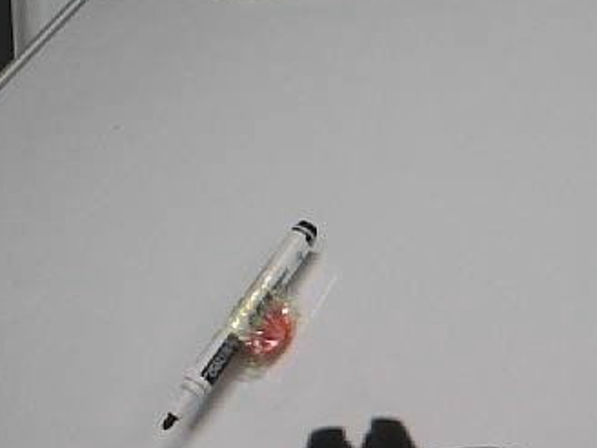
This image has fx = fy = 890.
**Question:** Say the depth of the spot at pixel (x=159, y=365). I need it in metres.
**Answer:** 0.505 m

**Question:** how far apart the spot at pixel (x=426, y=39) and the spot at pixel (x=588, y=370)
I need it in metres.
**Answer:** 0.285 m

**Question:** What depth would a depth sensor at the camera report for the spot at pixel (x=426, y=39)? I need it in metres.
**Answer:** 0.598 m

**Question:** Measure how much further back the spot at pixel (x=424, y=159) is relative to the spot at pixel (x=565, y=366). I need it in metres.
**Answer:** 0.125 m

